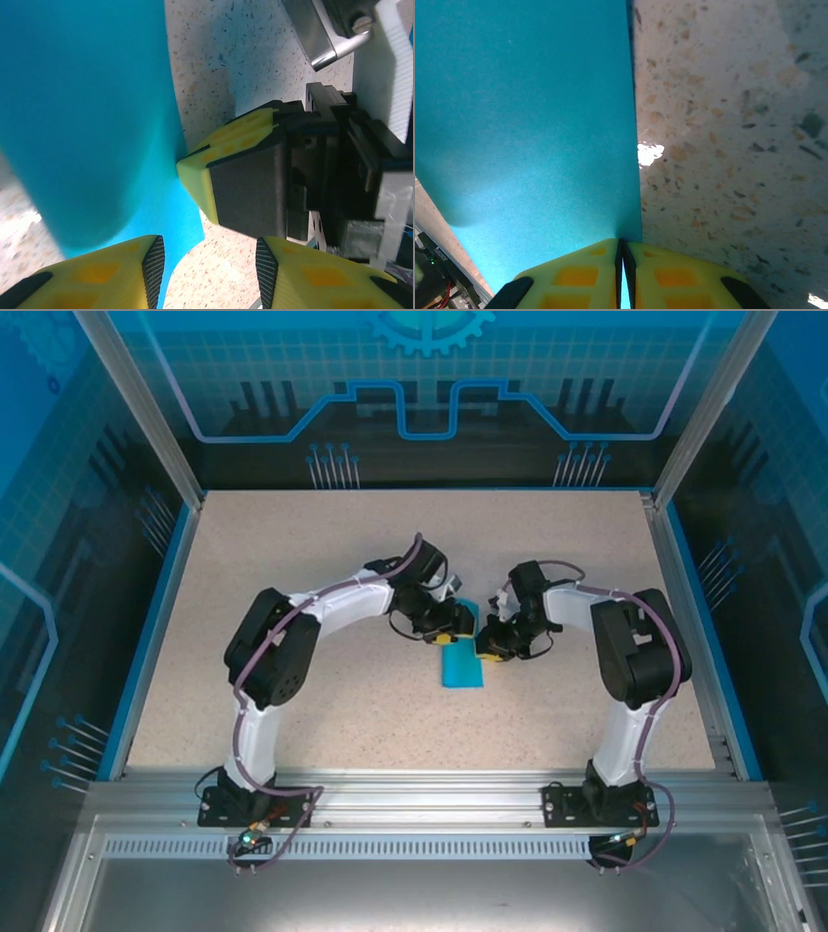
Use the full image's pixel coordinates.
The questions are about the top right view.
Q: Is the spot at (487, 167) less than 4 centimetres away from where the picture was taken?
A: No
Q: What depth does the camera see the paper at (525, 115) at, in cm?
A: 7.7 centimetres
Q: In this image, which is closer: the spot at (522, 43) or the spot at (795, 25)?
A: The spot at (795, 25)
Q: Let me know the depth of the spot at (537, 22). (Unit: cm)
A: 6.2 centimetres
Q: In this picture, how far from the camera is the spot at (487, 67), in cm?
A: 7.4 centimetres
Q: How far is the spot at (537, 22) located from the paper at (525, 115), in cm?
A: 2.7 centimetres
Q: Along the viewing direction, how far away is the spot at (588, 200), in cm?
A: 8.5 centimetres
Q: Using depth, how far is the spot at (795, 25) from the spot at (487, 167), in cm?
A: 10.1 centimetres
